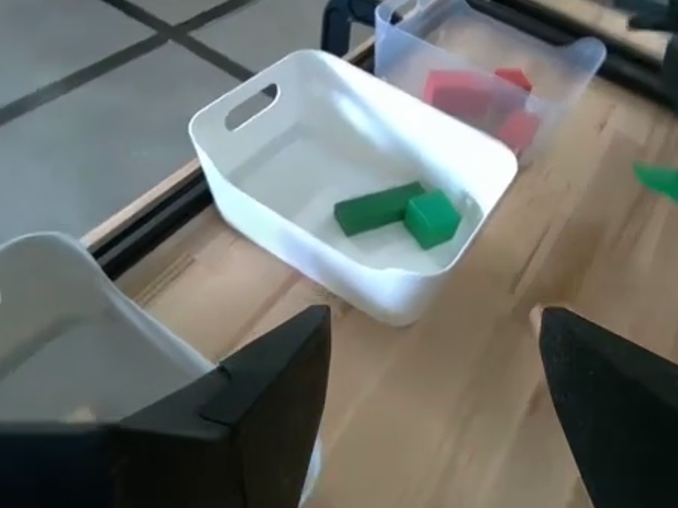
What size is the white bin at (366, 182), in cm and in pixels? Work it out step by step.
Real span: about 21.1 cm
Edge pixels: (223, 95), (466, 249)
Span in the image = sqrt((466 - 223)^2 + (249 - 95)^2) = 288 px
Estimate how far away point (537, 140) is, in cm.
43.5
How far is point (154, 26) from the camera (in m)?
1.969
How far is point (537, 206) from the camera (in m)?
0.433
